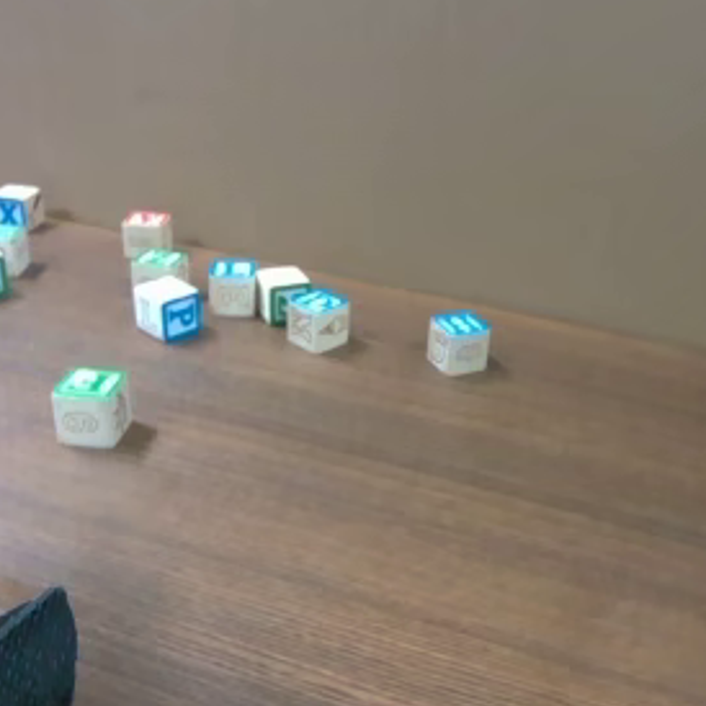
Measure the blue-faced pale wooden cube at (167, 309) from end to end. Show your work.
Real size ~ 4.1 cm
Opposite edges: (135, 313), (199, 306)
Apparent size = sqrt((199 - 135)**2 + (313 - 306)**2) = 64 px
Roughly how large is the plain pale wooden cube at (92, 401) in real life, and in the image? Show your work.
Real size ~ 4.0 cm
Opposite edges: (92, 369), (92, 447)
Apparent size = 447 - 369 = 78 px
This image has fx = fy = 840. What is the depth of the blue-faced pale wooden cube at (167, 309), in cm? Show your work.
Distance = focal length * real size / apparent size = 840 * 4.1 / 64 = 53.8 cm
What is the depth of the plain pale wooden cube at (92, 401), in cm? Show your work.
Distance = focal length * real size / apparent size = 840 * 4.0 / 78 = 43.1 cm
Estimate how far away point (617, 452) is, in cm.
48.6
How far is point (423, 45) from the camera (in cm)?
59.0
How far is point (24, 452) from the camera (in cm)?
42.4
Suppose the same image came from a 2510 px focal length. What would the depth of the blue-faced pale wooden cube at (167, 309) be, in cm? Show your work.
Distance = focal length * real size / apparent size = 2510 * 4.1 / 64 = 160.8 cm
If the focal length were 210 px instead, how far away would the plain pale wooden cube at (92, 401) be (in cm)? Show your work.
Distance = focal length * real size / apparent size = 210 * 4.0 / 78 = 10.8 cm
